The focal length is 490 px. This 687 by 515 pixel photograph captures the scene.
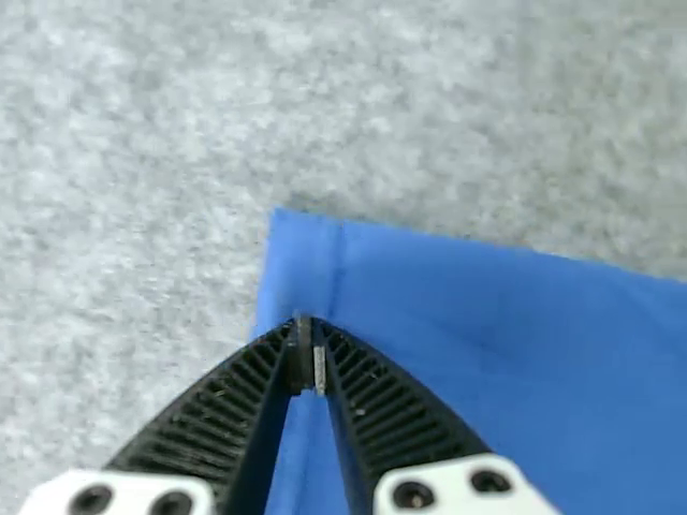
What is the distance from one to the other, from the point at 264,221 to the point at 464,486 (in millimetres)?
90

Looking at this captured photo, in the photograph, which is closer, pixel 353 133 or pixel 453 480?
pixel 453 480

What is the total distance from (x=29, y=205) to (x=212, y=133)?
5.7 cm

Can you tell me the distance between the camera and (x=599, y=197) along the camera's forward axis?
140 millimetres

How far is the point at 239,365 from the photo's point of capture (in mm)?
108

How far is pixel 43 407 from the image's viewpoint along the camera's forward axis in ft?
0.51

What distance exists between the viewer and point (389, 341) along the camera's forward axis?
0.455 feet

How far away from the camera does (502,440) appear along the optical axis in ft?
0.47

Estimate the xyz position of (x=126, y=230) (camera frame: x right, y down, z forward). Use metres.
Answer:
(-0.059, -0.007, 0.143)

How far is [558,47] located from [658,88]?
0.099 feet

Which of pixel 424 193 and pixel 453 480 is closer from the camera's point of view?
pixel 453 480

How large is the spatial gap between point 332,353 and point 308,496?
0.06 metres

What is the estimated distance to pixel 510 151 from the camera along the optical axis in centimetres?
13.8

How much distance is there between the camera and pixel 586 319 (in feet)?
0.46

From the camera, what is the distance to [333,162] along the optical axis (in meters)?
0.14

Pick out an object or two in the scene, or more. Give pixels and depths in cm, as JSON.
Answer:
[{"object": "blue shirt", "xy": [483, 354], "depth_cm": 14.0}]

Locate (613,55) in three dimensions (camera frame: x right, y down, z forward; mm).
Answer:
(76, -53, 132)

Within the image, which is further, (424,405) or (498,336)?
(498,336)
